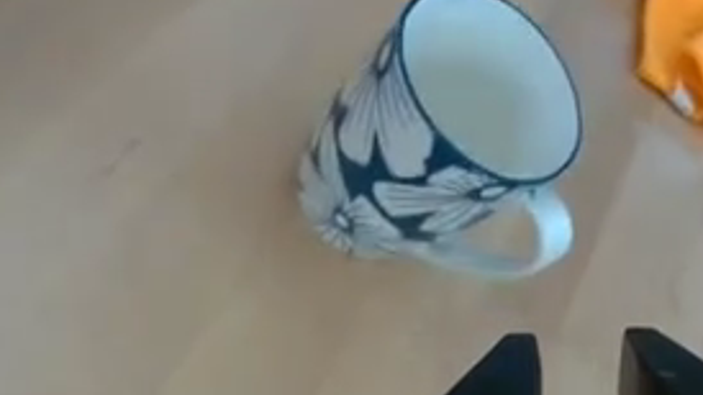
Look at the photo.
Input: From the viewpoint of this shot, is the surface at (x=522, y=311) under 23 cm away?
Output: No.
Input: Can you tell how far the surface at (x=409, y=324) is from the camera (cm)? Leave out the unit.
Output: 37.3
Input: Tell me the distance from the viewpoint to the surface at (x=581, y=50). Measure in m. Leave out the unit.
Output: 0.524
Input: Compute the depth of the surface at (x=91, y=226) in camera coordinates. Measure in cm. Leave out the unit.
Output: 32.5
